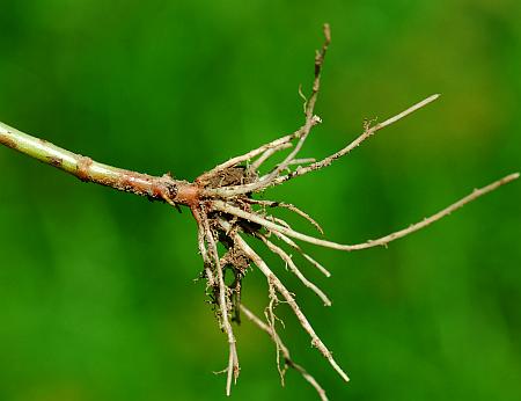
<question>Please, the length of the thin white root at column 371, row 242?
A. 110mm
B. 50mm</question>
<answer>B. 50mm</answer>
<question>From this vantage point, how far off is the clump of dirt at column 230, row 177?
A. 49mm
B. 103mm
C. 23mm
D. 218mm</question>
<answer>D. 218mm</answer>
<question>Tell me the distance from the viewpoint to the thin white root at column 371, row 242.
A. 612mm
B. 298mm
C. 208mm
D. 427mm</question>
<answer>C. 208mm</answer>
